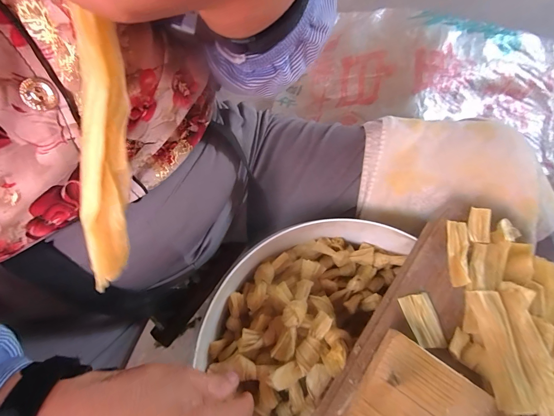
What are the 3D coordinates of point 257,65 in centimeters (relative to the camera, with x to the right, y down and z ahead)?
(-1.4, -9.8, 20.6)

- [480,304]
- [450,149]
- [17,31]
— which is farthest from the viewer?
[450,149]

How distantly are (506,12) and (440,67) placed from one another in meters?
0.774

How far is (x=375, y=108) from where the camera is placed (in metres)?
0.585

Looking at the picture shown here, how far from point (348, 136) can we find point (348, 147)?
1.6 cm

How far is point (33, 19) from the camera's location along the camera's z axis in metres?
0.132

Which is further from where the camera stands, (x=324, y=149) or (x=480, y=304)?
(x=324, y=149)

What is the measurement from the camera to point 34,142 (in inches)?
5.89

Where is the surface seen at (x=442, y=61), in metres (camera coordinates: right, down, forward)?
(0.328, -0.290, 0.588)

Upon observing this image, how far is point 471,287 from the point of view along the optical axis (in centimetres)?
27.4

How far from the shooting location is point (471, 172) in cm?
32.8

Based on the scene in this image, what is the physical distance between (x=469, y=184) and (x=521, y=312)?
0.459 feet

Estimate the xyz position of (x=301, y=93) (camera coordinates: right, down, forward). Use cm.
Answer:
(5.9, -27.3, 70.7)

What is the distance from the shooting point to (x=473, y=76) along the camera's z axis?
582mm

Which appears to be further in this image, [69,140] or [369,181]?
[369,181]

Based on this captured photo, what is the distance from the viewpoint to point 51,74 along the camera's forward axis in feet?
0.473

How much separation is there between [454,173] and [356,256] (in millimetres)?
144

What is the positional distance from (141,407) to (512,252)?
1.107 ft

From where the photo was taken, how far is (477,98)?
598 mm

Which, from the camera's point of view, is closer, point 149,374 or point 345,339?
point 149,374

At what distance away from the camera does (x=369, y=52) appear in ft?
2.121

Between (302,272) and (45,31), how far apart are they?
299 mm

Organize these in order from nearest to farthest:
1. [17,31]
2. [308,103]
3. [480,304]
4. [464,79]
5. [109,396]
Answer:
1. [17,31]
2. [109,396]
3. [480,304]
4. [464,79]
5. [308,103]
